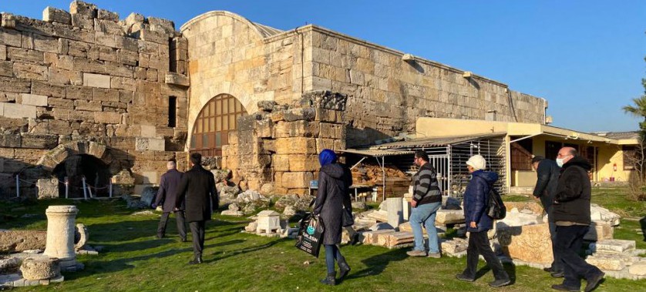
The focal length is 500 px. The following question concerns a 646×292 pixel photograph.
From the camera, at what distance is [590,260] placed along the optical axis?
631 cm

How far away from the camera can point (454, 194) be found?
15.7 metres

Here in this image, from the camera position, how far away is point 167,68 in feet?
65.9

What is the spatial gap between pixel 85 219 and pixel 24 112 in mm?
7237

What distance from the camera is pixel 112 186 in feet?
56.3

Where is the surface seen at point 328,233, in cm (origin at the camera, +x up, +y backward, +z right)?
(-101, -581, 7)

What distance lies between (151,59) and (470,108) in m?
14.5

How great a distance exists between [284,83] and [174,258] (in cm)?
1027

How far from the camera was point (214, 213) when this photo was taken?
13.2 metres

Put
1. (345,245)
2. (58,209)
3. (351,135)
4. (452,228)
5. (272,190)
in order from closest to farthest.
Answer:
(58,209), (345,245), (452,228), (272,190), (351,135)

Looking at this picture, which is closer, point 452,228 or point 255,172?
point 452,228

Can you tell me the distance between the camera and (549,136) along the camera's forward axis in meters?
20.0

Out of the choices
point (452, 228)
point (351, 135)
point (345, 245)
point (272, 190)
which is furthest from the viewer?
point (351, 135)

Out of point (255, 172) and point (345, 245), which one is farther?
point (255, 172)

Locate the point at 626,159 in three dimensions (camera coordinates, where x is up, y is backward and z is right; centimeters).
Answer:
(-67, -2539, 1541)

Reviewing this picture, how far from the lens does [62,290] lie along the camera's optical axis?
5898 mm

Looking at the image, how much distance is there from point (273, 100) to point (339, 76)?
96.4 inches

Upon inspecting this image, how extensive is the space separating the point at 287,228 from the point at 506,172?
36.3ft

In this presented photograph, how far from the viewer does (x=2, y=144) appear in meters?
15.5

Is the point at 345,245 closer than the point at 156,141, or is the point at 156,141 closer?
the point at 345,245

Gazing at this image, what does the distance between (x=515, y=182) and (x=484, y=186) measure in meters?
14.2

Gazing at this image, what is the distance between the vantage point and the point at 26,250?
25.2 feet

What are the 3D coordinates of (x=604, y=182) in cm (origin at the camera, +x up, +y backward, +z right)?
(-182, -2508, 1414)
